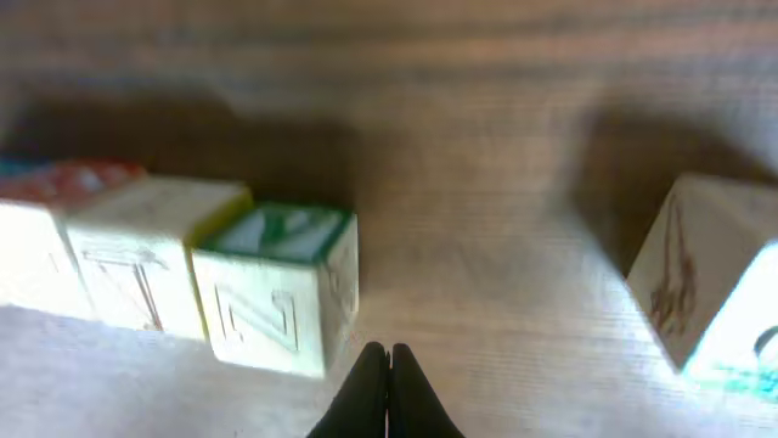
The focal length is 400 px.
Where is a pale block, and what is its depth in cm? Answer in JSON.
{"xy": [703, 274], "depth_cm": 7.1}
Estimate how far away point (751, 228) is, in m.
0.06
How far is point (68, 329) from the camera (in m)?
0.15
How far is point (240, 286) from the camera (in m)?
0.09
